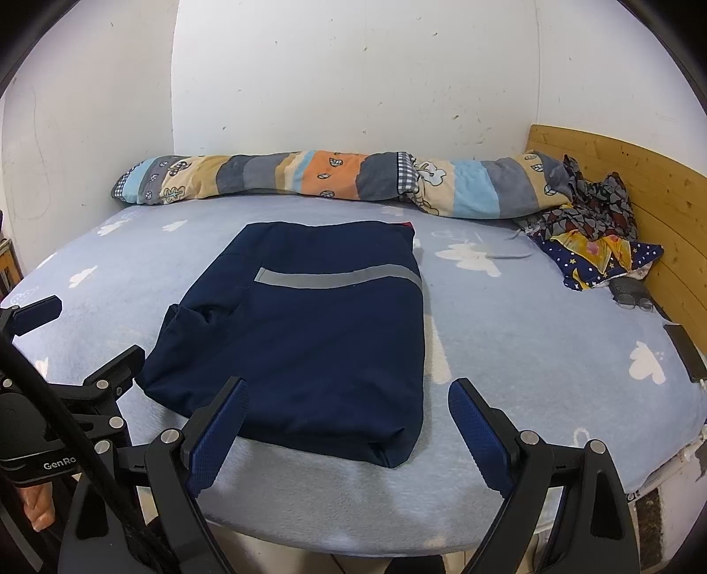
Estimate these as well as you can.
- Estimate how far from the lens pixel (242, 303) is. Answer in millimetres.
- 295mm
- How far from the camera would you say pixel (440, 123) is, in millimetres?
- 1033mm
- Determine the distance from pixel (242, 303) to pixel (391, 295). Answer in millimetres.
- 166mm
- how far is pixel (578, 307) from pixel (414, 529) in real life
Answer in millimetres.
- 456mm
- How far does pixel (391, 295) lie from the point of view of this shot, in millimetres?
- 278mm
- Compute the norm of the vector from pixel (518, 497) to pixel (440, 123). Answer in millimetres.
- 1401mm
